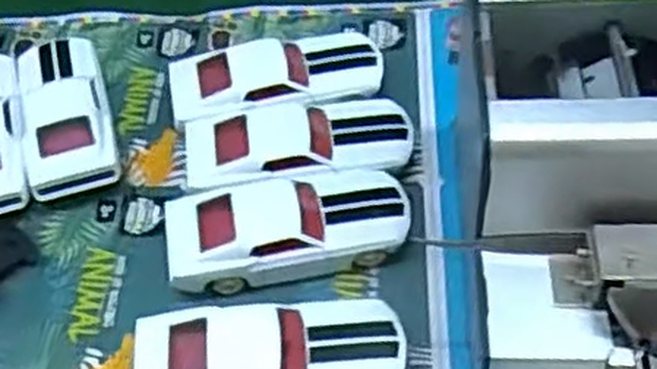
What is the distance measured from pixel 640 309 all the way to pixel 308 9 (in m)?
0.34

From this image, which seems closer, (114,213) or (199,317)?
(199,317)

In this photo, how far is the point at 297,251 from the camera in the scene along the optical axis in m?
0.47

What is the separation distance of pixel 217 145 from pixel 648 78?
23.0cm

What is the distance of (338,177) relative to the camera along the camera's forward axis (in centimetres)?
49.6

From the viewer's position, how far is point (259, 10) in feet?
2.02

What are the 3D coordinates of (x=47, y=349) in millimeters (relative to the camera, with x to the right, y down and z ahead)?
(-148, 87, 468)

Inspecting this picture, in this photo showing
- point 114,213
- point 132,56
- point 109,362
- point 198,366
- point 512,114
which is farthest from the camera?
point 132,56

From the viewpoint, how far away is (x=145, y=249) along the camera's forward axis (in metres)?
0.50

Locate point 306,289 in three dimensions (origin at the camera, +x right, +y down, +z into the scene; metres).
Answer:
(-0.012, 0.056, 0.482)

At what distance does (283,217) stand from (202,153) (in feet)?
0.23

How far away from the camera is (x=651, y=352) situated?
362mm

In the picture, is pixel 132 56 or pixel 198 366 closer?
pixel 198 366

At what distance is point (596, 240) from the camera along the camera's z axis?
0.36 metres

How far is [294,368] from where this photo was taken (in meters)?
0.42

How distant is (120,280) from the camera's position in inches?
19.33

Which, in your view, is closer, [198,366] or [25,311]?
[198,366]

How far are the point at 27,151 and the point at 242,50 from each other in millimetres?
141

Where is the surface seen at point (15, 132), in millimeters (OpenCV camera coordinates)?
(-186, -31, 524)

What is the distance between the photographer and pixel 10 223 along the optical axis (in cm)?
51.8

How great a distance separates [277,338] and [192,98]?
0.17 m

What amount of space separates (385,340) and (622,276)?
12.4 centimetres

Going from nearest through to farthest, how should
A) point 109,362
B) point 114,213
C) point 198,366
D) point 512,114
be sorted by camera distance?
1. point 512,114
2. point 198,366
3. point 109,362
4. point 114,213
